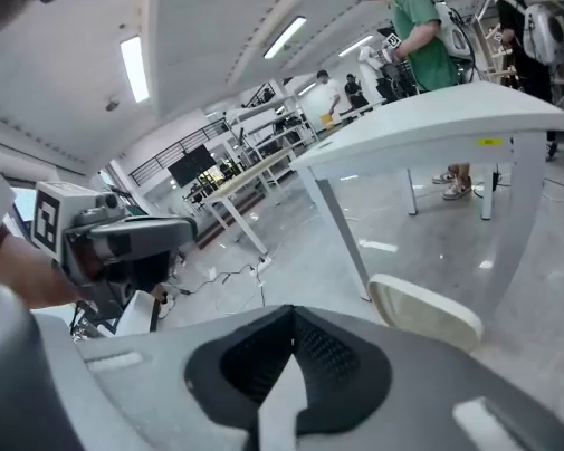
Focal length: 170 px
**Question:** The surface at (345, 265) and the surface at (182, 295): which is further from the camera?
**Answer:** The surface at (182, 295).

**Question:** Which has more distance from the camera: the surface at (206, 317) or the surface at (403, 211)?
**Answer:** The surface at (206, 317).

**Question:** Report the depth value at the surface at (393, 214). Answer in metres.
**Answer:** 1.05 m.

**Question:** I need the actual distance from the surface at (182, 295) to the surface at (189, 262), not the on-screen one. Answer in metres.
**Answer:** 0.94 m.

